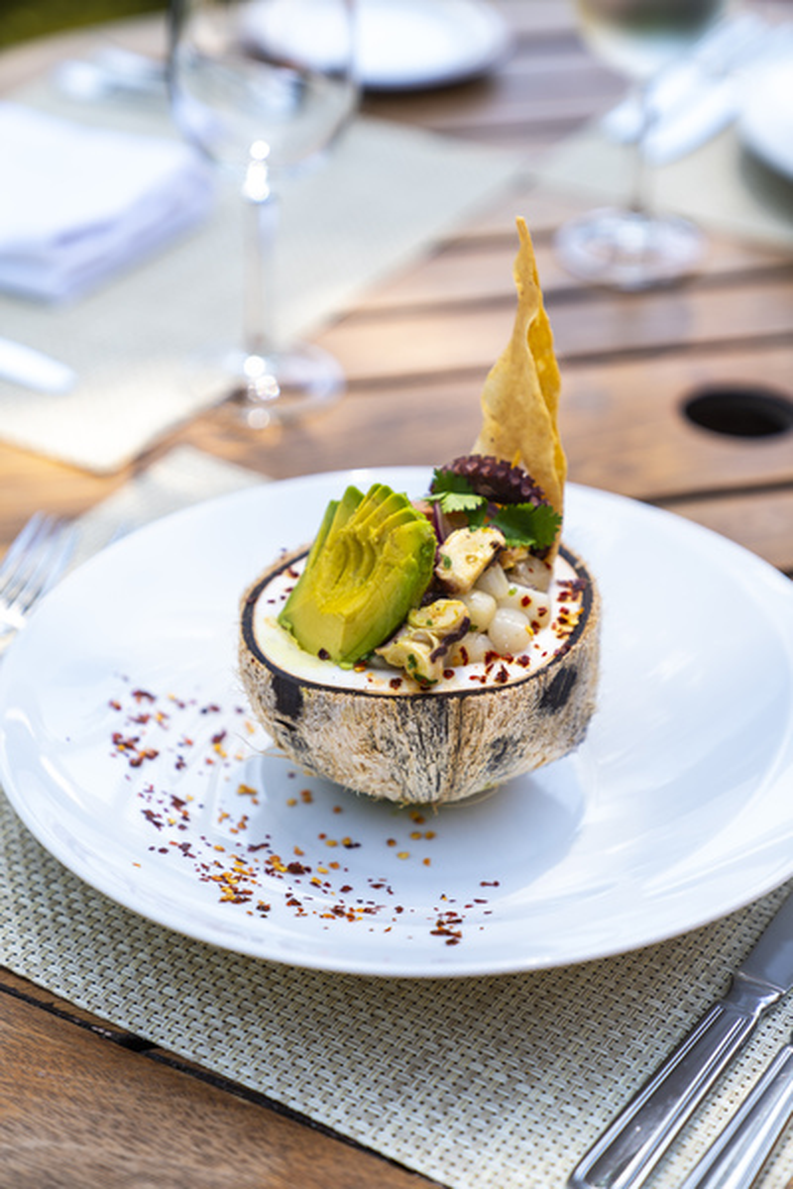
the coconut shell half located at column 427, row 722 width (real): 10.4 cm
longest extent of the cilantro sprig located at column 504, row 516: 4.3 cm
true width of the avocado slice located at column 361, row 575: 3.7 cm
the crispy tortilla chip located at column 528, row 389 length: 11.0 cm
